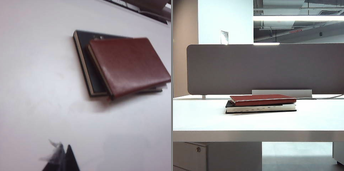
Input: Which is farther away in this picture, the spot at pixel <148, 62> or the spot at pixel <146, 6>?
Output: spot at pixel <146, 6>
Input: Estimate depth: the black book at <85, 65>. Report lengths in centimeters. Leave out the unit.
Output: 36.8
Input: closer to camera: the red book at <129, 65> or the spot at pixel <79, 106>?
Output: spot at pixel <79, 106>
Input: I'd like the distance from the camera to the spot at pixel <6, 26>. Report lengths in centimeters. Leave out the unit.
Output: 34.7
Input: Which has the larger distance to the camera, the spot at pixel <134, 148> or the spot at pixel <101, 31>?
Output: spot at pixel <101, 31>
Input: What's the z-distance of the spot at pixel <67, 31> from the camera? Report lengths in centimeters. Leave out the unit.
Output: 42.3
